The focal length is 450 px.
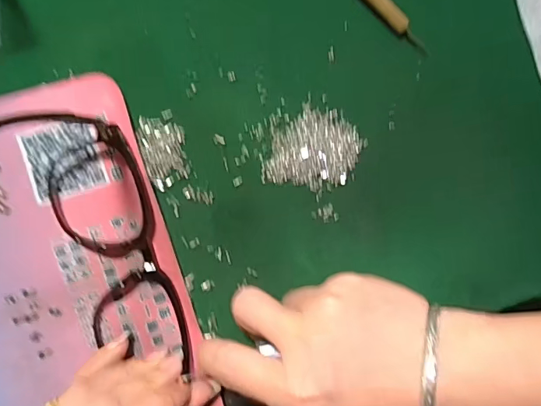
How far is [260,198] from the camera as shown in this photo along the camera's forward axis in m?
0.26

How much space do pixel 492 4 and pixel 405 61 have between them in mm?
69

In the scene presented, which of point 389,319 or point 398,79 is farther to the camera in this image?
point 398,79

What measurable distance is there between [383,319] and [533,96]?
17.7 centimetres

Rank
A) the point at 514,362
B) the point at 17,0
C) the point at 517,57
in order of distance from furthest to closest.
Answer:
the point at 517,57 > the point at 17,0 > the point at 514,362

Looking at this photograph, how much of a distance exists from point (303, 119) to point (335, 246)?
0.251ft

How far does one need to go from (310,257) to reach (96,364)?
123mm

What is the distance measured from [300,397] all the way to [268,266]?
8.0cm

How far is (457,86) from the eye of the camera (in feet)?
0.87

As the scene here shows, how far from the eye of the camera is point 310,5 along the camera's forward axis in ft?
0.84

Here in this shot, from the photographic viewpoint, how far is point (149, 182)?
0.25 metres

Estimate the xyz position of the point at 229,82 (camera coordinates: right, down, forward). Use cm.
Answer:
(-2.4, -7.0, 25.5)

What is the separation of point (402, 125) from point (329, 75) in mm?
53

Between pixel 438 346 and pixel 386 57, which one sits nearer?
pixel 438 346

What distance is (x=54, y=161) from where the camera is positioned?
0.24 metres

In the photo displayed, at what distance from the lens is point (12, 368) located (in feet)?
0.81

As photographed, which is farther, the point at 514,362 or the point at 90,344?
the point at 90,344

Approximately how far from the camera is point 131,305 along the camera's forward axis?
0.822 feet

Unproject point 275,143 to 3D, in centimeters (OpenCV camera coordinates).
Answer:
(0.3, -3.5, 25.8)

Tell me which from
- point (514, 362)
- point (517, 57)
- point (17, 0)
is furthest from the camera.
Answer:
point (517, 57)

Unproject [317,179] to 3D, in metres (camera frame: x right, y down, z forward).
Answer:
(0.028, -0.014, 0.261)

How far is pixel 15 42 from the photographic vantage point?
0.784ft

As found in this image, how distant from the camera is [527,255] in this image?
0.890ft
